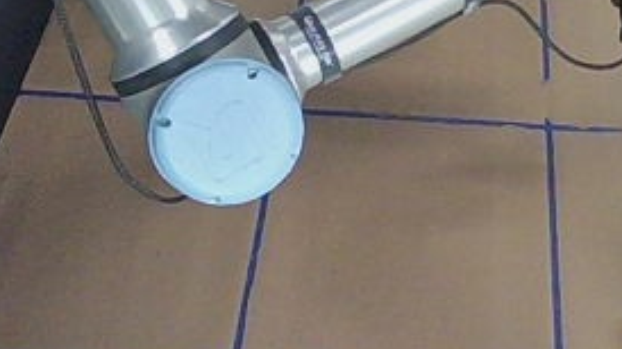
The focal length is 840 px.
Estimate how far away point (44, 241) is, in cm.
112.5
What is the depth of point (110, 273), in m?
1.10
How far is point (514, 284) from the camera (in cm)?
108.9
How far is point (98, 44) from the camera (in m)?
1.32
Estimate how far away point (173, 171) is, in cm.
62.4
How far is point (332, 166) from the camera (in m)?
1.19
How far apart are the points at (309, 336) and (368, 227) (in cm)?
16.8
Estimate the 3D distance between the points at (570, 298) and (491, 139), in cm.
26.4
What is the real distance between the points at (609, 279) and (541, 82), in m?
0.34
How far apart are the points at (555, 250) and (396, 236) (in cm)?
21.3
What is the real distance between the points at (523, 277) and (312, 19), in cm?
48.5
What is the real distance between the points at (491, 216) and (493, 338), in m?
0.17
